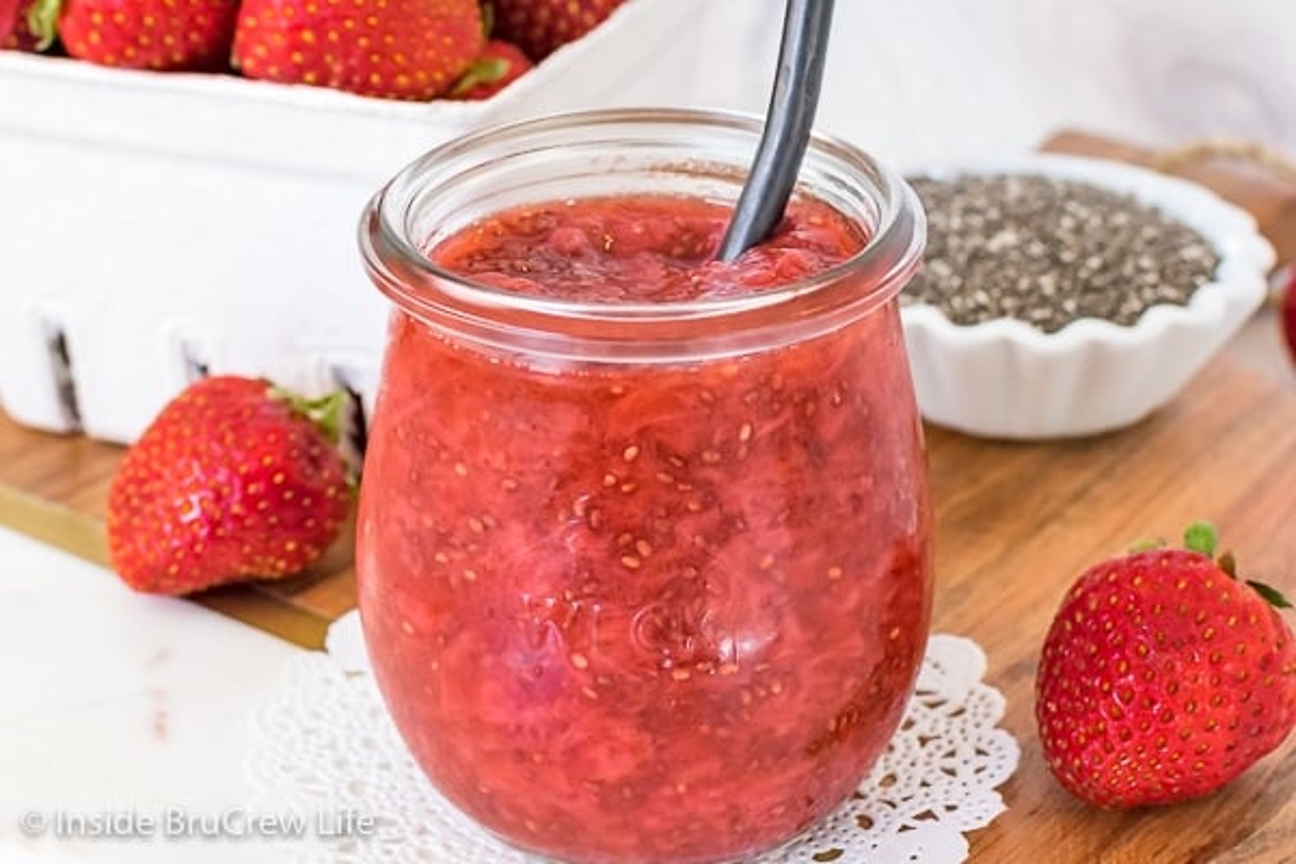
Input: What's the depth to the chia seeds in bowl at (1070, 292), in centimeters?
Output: 47.7 centimeters
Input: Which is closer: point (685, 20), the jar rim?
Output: the jar rim
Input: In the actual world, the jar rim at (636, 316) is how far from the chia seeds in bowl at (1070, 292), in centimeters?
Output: 15.1 centimeters
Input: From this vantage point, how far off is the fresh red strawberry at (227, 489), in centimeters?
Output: 41.8 centimeters
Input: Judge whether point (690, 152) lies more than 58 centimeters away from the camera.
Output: no
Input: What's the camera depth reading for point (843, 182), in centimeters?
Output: 37.8 centimeters
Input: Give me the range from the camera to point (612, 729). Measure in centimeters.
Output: 35.4 centimeters
